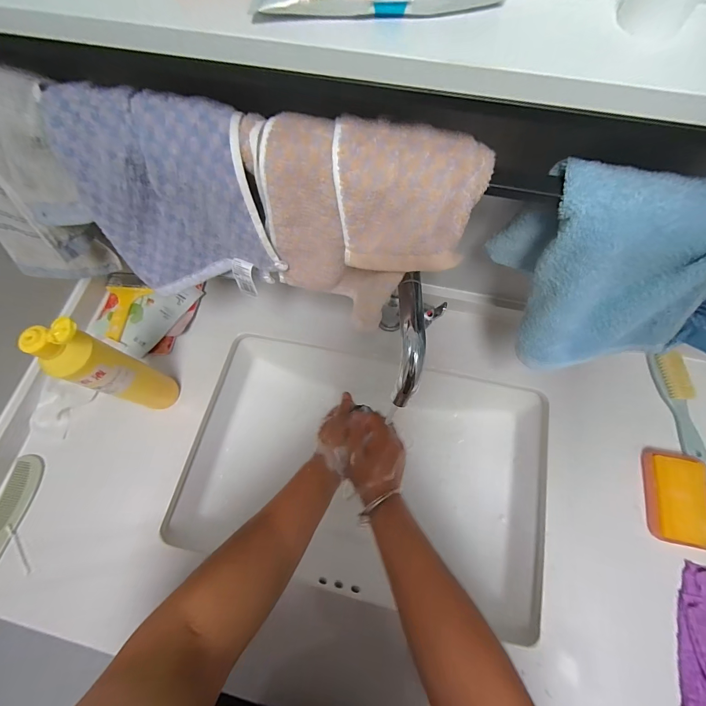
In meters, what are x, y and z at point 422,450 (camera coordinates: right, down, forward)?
(0.131, 0.183, 0.630)

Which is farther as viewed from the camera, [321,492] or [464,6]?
[321,492]

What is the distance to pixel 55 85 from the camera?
271 millimetres

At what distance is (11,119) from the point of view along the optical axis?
10.49 inches

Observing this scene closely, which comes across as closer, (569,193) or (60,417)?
(569,193)

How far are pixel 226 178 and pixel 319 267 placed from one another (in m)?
0.114

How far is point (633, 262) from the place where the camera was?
0.254m

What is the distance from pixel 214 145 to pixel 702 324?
43.0 centimetres

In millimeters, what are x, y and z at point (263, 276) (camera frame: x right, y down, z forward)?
(-103, -89, 389)

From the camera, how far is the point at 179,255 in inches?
13.97

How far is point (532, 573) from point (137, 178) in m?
0.657

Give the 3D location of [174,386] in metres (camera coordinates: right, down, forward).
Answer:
(-0.276, 0.051, 0.518)

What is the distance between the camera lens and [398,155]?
0.776ft

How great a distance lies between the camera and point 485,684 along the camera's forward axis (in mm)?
277

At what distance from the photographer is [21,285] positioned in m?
0.557

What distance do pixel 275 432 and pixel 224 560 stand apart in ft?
1.154

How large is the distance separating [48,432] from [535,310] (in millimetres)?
684

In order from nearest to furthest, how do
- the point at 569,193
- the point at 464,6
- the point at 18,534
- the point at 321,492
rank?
1. the point at 464,6
2. the point at 569,193
3. the point at 321,492
4. the point at 18,534

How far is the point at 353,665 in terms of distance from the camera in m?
0.426

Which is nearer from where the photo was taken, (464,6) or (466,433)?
(464,6)

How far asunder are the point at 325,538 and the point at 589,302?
21.04 inches

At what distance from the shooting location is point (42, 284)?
1.954 ft

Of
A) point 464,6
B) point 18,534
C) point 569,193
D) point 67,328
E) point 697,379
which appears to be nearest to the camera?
point 464,6
